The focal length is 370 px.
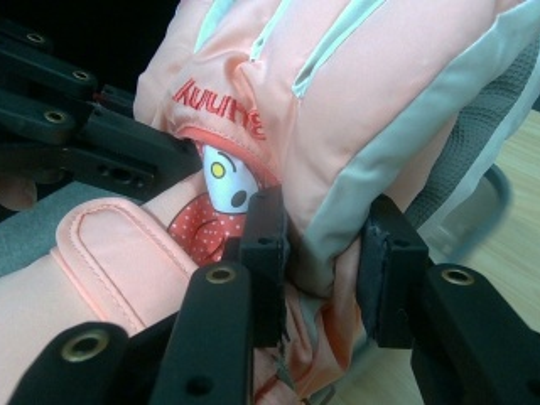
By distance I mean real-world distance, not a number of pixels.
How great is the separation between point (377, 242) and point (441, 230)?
263mm

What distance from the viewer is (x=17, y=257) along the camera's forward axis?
1.104 metres

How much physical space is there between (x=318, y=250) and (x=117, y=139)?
0.224ft

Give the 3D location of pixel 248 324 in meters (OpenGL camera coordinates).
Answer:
(-0.003, -0.019, -0.056)

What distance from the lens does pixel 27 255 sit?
43.53 inches

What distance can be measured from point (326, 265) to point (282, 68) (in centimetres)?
5.0

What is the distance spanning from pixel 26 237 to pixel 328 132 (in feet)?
4.336

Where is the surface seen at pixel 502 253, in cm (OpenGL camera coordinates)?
(18.9, -4.2, -29.1)

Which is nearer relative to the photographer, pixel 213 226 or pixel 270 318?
pixel 270 318

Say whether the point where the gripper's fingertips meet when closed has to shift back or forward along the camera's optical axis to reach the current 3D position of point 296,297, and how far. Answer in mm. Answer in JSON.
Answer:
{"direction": "back", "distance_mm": 17}

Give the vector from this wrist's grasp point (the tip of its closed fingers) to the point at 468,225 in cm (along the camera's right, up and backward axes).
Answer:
(14.4, -0.9, -17.1)

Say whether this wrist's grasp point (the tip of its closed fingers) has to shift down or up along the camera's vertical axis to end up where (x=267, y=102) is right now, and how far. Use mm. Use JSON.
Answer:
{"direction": "up", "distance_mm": 34}

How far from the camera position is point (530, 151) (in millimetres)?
349

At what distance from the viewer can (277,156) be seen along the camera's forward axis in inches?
3.83

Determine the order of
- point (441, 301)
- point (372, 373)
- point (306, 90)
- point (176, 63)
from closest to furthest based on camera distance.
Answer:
point (441, 301) < point (306, 90) < point (176, 63) < point (372, 373)

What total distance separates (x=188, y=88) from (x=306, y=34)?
1.35 inches

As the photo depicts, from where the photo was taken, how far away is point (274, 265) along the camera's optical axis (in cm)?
7.2

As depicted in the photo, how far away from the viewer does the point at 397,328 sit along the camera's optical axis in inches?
3.03

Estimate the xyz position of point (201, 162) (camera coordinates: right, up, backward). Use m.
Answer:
(-0.019, 0.011, -0.101)

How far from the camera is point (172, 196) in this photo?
3.81 inches

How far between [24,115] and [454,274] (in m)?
0.109

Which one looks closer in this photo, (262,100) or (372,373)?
(262,100)

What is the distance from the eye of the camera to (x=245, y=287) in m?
0.064

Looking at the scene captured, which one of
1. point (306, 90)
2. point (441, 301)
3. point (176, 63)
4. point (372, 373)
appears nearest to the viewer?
point (441, 301)

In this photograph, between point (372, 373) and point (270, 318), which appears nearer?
point (270, 318)

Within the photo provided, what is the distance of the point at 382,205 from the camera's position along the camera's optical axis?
9.2cm

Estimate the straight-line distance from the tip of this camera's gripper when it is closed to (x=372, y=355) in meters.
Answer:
0.192
